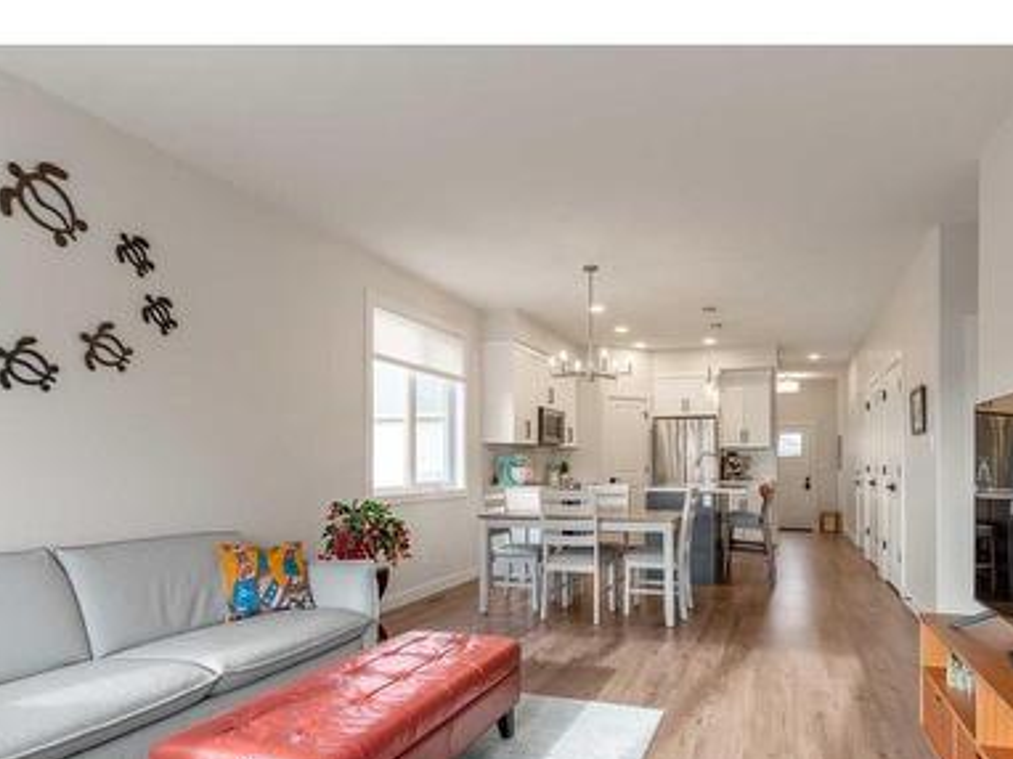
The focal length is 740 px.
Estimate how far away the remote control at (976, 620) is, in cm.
257.9
